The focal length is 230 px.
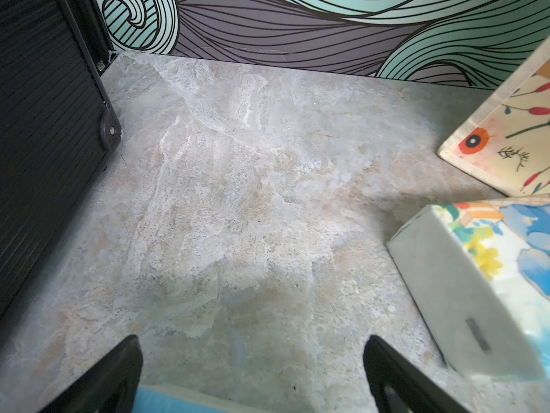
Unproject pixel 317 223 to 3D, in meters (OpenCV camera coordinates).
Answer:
(0.036, 0.014, 0.206)

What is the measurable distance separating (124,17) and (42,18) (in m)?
0.259

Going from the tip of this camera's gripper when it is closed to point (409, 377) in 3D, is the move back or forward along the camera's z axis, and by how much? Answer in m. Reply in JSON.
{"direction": "back", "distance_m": 0.020}

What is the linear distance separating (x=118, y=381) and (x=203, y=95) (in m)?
0.291

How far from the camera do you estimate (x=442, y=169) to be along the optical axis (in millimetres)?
265

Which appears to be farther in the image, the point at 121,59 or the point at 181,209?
the point at 121,59

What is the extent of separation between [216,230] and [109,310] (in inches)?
3.52

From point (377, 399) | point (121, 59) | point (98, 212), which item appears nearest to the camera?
point (377, 399)

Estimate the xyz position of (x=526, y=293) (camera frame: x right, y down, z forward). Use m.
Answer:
(0.131, 0.042, 0.134)

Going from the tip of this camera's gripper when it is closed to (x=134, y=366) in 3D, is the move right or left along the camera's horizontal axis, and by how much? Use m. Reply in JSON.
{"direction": "left", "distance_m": 0.044}

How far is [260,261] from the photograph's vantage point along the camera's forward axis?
179 mm

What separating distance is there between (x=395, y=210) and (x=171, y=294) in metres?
0.204

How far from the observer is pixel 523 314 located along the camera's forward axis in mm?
128

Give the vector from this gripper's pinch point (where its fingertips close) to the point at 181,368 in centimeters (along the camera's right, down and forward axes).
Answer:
(-4.8, 4.0, 4.0)

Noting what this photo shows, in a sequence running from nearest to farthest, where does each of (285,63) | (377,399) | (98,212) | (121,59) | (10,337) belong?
(377,399)
(10,337)
(98,212)
(121,59)
(285,63)

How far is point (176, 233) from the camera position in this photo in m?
0.182

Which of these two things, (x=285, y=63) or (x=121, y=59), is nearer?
(x=121, y=59)

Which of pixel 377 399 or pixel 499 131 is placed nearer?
pixel 377 399

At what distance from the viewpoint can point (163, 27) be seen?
1.111 ft

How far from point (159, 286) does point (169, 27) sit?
365mm

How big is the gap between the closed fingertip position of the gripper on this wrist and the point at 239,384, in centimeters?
6.4

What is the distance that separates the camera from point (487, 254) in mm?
144

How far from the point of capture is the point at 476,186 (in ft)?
0.849

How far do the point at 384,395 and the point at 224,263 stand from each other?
0.120m

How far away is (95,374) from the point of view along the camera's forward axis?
0.064m

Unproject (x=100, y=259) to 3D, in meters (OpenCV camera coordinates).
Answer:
(-0.132, 0.037, 0.161)

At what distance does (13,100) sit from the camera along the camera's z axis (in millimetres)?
116
